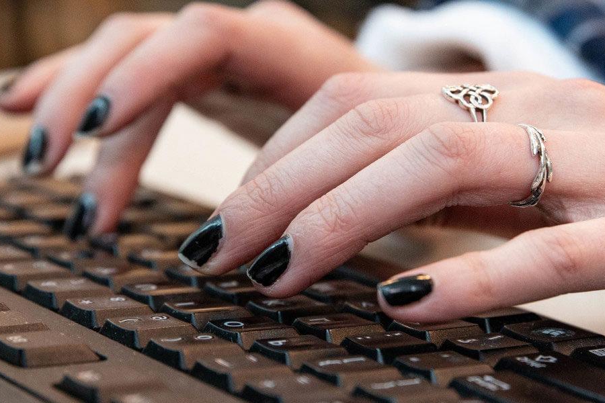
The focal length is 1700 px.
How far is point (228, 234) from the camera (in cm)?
45.1
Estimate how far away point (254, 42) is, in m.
0.586
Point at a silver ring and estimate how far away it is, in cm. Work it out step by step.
Pixel: (541, 166)
Endpoints: (534, 204), (537, 129)
Span in the image = sqrt((537 - 534)^2 + (204 - 129)^2) = 75 px
Actual span: about 1.9 cm
Depth = focal length * actual span / span in the image = 1700 * 1.9 / 75 = 43.1 cm
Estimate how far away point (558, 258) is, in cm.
41.5
